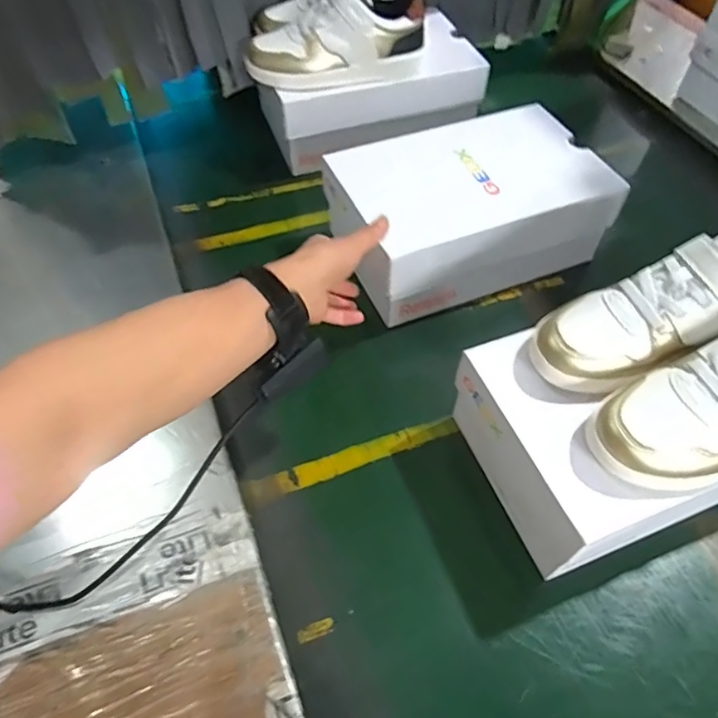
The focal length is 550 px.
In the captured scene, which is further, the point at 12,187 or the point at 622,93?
the point at 622,93

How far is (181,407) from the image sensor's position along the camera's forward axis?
0.36 m

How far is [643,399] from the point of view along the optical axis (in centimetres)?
38.4

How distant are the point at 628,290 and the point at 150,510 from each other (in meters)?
0.44

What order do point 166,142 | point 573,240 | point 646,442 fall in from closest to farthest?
1. point 646,442
2. point 573,240
3. point 166,142

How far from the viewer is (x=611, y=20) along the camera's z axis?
39.04 inches

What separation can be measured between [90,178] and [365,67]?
0.40m

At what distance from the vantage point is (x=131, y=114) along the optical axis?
795 mm

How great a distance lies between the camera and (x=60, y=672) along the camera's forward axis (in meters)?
0.40

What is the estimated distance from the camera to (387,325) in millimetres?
633

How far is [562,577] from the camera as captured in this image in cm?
46.3

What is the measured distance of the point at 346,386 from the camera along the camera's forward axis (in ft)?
2.02

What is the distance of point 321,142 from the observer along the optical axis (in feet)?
2.55

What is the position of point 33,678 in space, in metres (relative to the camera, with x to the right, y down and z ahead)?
(-0.239, 0.235, 0.394)

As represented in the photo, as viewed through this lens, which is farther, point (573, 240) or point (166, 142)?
point (166, 142)

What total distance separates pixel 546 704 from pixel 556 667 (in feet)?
0.10

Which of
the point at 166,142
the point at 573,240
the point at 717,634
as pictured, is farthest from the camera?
the point at 166,142

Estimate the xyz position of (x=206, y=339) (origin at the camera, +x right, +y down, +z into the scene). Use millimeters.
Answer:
(-102, -12, 371)

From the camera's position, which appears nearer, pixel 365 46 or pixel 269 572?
pixel 269 572

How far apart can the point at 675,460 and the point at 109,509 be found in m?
0.46

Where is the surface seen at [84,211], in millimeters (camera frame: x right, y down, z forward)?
(-357, -190, 742)

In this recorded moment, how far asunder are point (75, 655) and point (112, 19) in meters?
0.71

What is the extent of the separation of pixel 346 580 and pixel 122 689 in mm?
183
